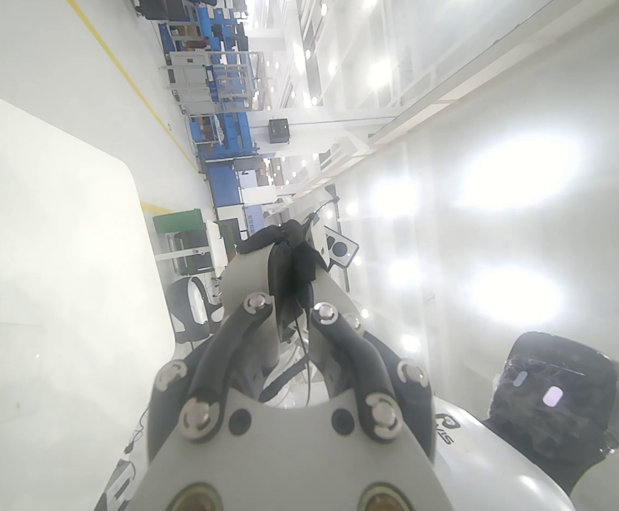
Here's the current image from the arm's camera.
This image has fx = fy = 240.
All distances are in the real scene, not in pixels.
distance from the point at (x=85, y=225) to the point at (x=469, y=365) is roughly 499.1 cm
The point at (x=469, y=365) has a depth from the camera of 400.1 cm.
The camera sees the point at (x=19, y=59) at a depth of 107.7 cm.
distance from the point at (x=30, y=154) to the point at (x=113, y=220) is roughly 18.3 cm
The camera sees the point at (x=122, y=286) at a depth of 46.0 cm.
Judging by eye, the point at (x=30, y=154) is 29.9 cm from the camera.
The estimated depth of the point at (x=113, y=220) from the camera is 46.8 cm.
